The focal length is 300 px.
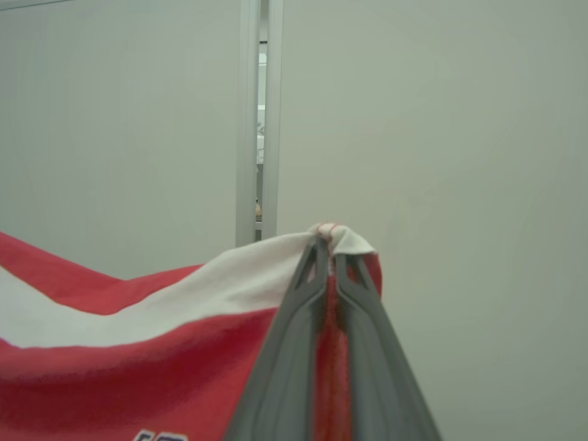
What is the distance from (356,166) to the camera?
0.576 meters

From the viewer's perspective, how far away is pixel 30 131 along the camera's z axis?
2.327ft

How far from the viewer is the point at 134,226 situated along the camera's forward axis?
2.214 feet

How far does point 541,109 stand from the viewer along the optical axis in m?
0.499

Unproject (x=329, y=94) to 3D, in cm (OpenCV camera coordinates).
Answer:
(6.9, -24.5, 57.9)

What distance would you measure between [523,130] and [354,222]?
350 millimetres

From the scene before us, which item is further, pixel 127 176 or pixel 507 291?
pixel 127 176

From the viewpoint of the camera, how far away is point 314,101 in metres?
0.586

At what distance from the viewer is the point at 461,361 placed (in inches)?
21.60

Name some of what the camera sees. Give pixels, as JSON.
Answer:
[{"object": "garment", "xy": [112, 362]}]

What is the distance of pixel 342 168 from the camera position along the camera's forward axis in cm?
58.1

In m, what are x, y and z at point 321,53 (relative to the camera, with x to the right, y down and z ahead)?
(0.053, -0.323, 0.577)

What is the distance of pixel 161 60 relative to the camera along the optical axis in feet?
2.088

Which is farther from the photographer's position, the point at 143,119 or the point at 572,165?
the point at 143,119

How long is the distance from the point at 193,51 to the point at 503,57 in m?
0.596

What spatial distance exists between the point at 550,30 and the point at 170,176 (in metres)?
0.778

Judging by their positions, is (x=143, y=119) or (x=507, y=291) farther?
(x=143, y=119)

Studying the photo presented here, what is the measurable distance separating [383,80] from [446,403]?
2.082ft
